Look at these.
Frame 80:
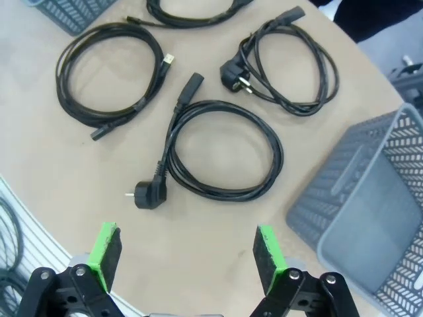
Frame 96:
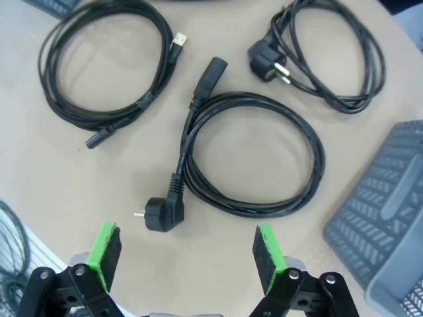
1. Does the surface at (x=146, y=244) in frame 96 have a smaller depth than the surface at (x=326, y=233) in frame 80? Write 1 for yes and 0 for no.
0
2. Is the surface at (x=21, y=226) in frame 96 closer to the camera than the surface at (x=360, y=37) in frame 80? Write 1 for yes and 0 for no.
1
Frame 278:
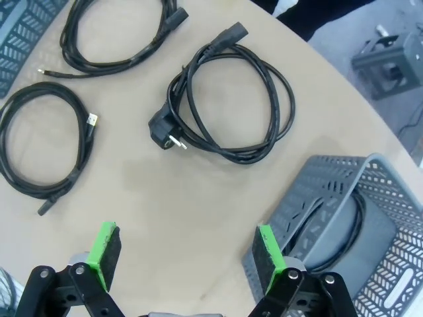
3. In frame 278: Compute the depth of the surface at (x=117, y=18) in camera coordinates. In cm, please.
Approximately 27.0cm
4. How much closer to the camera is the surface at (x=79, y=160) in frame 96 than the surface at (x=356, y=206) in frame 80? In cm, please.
7.5cm
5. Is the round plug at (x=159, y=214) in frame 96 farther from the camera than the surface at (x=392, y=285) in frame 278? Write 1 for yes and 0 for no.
0
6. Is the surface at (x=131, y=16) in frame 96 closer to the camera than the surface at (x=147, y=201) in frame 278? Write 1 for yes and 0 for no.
1
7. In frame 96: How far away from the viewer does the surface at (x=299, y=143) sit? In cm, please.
Approximately 26.3cm
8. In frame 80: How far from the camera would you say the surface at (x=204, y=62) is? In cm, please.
Approximately 33.0cm
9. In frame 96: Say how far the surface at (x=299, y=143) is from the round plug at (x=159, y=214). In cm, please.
Approximately 17.4cm
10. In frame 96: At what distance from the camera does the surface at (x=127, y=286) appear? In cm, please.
Approximately 29.0cm
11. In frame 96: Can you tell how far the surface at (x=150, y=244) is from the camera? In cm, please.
Approximately 28.0cm
